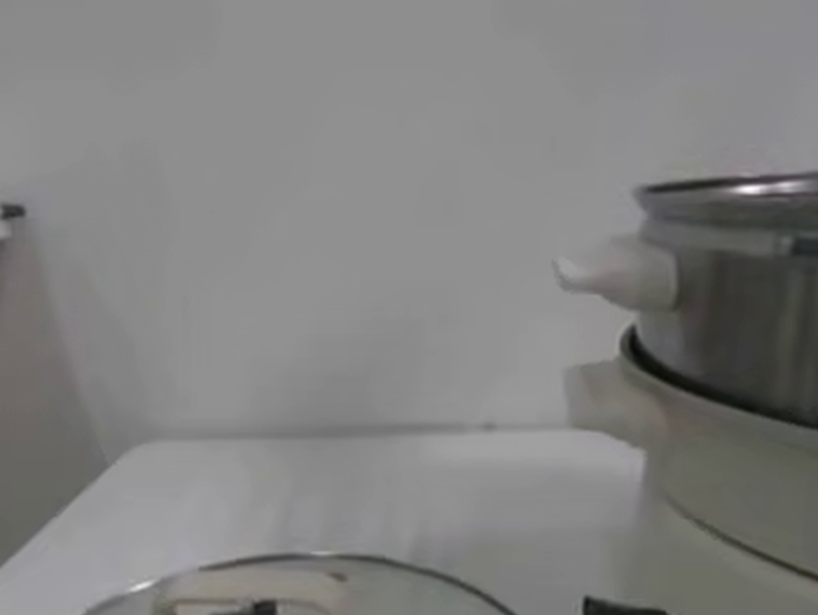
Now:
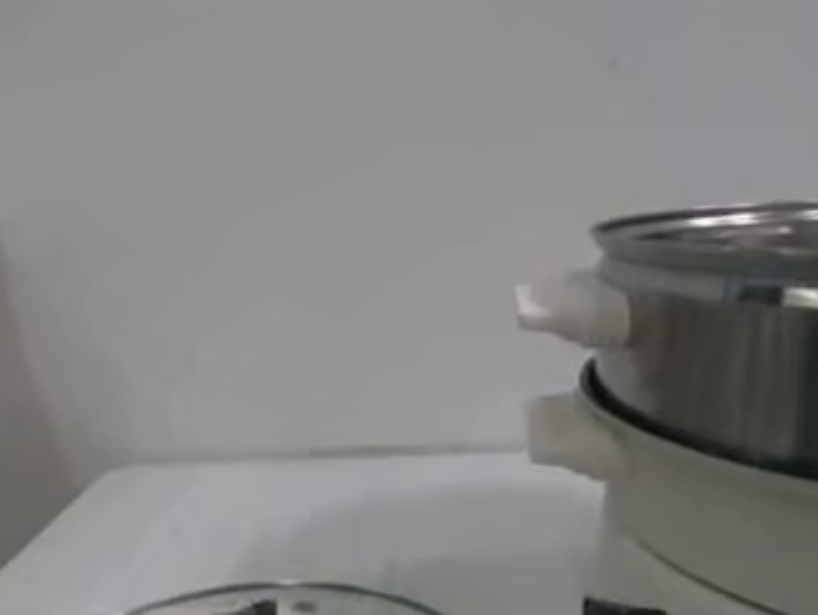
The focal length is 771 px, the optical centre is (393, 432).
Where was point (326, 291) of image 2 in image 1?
[355, 264]
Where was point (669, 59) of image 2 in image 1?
[710, 24]
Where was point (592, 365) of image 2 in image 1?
[633, 333]
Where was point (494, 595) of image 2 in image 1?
[526, 567]
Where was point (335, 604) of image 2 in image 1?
[368, 575]
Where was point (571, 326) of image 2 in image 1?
[613, 286]
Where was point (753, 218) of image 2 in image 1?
[799, 183]
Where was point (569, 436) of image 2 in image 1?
[610, 401]
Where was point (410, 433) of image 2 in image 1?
[439, 409]
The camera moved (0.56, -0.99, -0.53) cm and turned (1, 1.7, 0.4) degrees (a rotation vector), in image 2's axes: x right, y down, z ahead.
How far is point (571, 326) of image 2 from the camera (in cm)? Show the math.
Same point in image 1: (613, 286)
Lens distortion: small
Corrected for the turn = (613, 286) rotated by (-1, -1.7, -0.4) degrees = (587, 300)
Disparity in y = 300 - 326 = -26 px
Pixels from centre = 300 - 432 = -132 px
Depth = (focal length * move down - pixels from centre * move ahead) / disparity = (771 * (-0.99) - (-132) * (-0.53)) / (-26) = (-763.29 - 69.96) / (-26) = -833.25 / (-26) = 32.0 cm
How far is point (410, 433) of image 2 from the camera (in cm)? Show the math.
Same point in image 1: (439, 409)
Lens distortion: small
Corrected for the turn = (439, 409) rotated by (-1, -1.7, -0.4) degrees = (416, 422)
Disparity in y = 422 - 433 = -11 px
Pixels from centre = 422 - 432 = -10 px
Depth = (focal length * move down - pixels from centre * move ahead) / disparity = (771 * (-0.99) - (-10) * (-0.53)) / (-11) = (-763.29 - 5.3) / (-11) = -768.59 / (-11) = 69.9 cm
